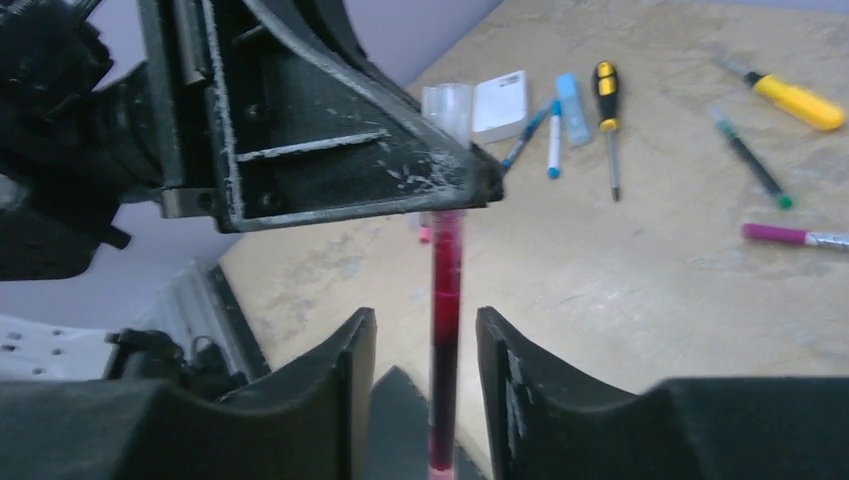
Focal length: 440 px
1. Could you work out how far sideways the hand has to go to line up with the pink cap at 756,232 in cm? No need to be exact. Use signs: + is right.
+27
2. How far back from the lens is the pink cap at 756,232 in cm? No need to be exact.
35
